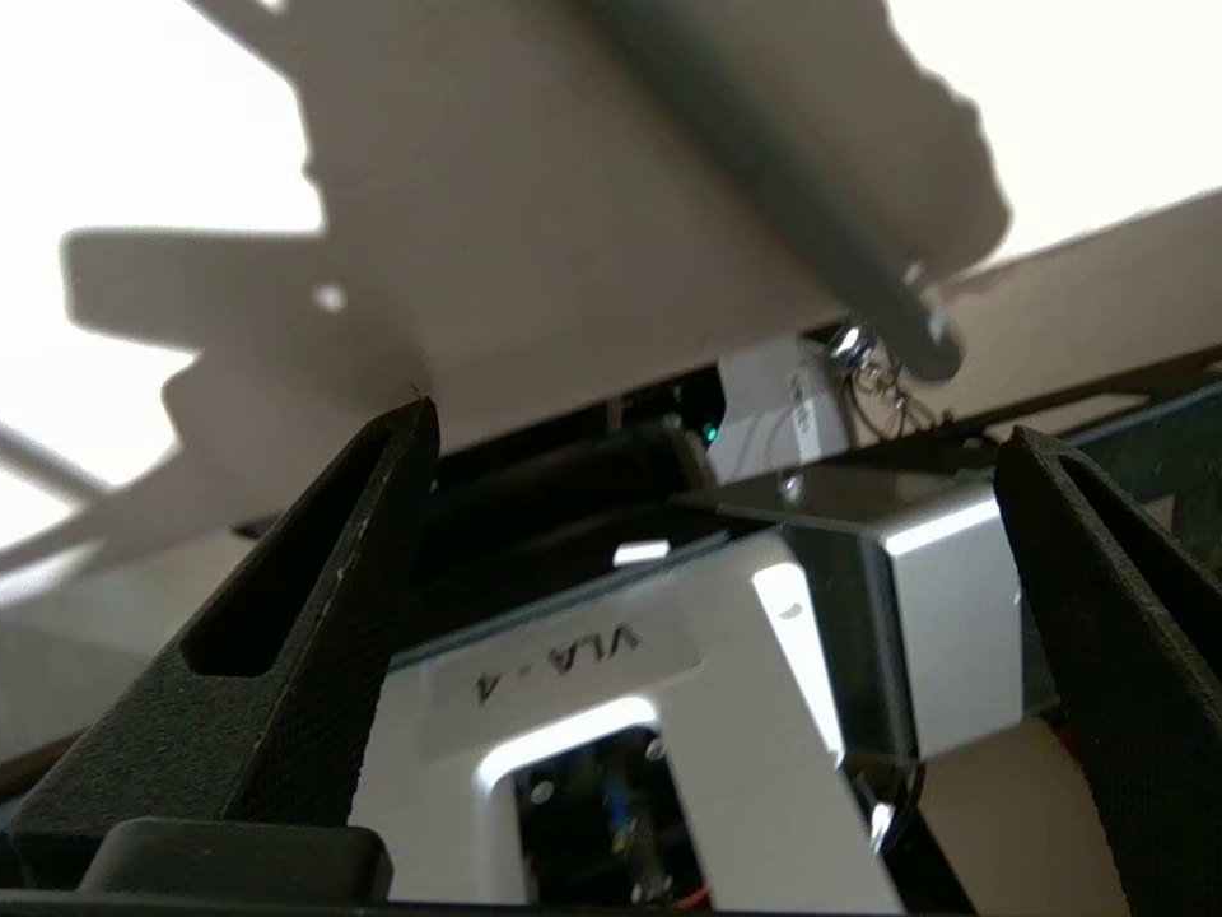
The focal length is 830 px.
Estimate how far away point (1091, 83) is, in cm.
13.1
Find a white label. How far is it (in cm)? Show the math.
Location: (554, 666)
Opposite edges: (428, 712), (686, 620)
Span in the image = √((686 − 428)² + (712 − 620)²) = 274 px
Actual span ≈ 9.9 cm
Depth = focal length × actual span ÷ span in the image = 830 × 9.9 ÷ 274 = 30.0 cm
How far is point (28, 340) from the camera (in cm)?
10.8
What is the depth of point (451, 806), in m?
0.266
